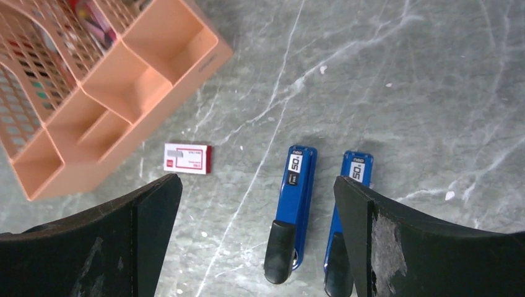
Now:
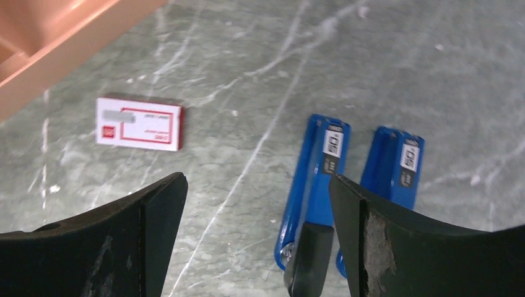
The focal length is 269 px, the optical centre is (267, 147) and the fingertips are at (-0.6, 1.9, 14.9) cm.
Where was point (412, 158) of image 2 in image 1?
[359, 172]
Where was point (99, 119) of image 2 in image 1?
[165, 155]
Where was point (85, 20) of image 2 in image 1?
[156, 102]
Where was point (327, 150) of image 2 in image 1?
[290, 167]
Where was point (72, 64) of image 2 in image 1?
[154, 125]
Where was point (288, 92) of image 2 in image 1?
[275, 131]
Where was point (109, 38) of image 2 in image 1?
[172, 109]
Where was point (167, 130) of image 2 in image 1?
[200, 161]
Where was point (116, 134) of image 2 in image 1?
[173, 164]
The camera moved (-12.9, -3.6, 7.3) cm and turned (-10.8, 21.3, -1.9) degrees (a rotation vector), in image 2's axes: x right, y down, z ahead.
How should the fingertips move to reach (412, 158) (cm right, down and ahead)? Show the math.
Same point in image 1: (359, 172)
Lens distortion: small
Corrected for the turn = (359, 172) rotated by (10.8, -21.3, 1.9) degrees = (255, 122)
Shift in x = 255 - 412 = -157 px
Pixels from centre = 255 - 267 = -12 px
Depth = (focal length · move right - pixels from centre · move ahead) / shift = (269 · (-12.9) - (-12) · 7.3) / (-157) = (-3470.1 - (-87.6)) / (-157) = -3382.5 / (-157) = 21.5 cm
Right of the camera = (x - centre x) · depth / focal length = (412 - 267) · 21.5 / 269 = 11.6 cm
Down from the camera = (y - centre y) · depth / focal length = (158 - 147) · 21.5 / 269 = 0.9 cm
Offset = (right, down, depth) - fingertips = (11.6, 0.9, 21.5) - (-0.6, 1.9, 14.9) = (12.2, -1.0, 6.6) cm
Between the fingers? no
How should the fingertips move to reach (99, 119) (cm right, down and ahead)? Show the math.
Same point in image 1: (165, 155)
Lens distortion: small
Corrected for the turn = (165, 155) rotated by (10.8, -21.3, 1.9) degrees = (22, 92)
Shift in x = 22 - 99 = -77 px
Pixels from centre = 22 - 267 = -245 px
Depth = (focal length · move right - pixels from centre · move ahead) / shift = (269 · (-12.9) - (-245) · 7.3) / (-77) = (-3470.1 - (-1788.5)) / (-77) = -1681.6 / (-77) = 21.8 cm
Right of the camera = (x - centre x) · depth / focal length = (99 - 267) · 21.8 / 269 = -13.6 cm
Down from the camera = (y - centre y) · depth / focal length = (119 - 147) · 21.8 / 269 = -2.3 cm
Offset = (right, down, depth) - fingertips = (-13.6, -2.3, 21.8) - (-0.6, 1.9, 14.9) = (-13.0, -4.2, 6.9) cm
Between the fingers? no
